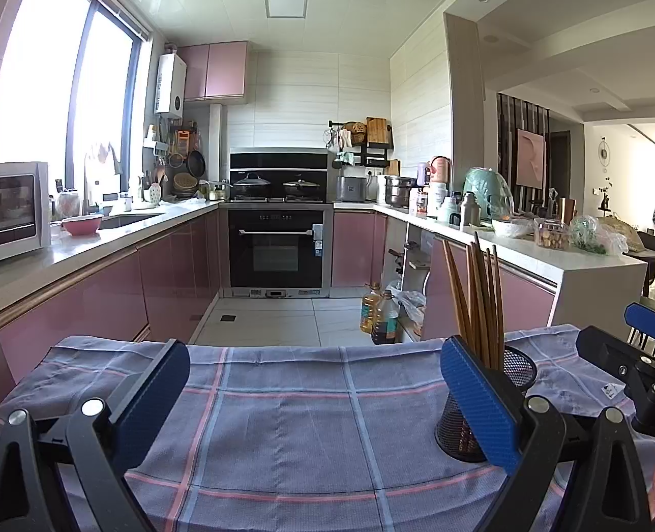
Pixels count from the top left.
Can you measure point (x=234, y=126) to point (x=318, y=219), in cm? 127.2 centimeters
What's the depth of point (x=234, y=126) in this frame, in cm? 267.0 centimeters
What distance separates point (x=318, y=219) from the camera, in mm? 2435 millimeters
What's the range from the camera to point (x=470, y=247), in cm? 33.2 centimeters
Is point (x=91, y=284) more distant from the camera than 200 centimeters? no
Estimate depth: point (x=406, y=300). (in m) 1.792 meters
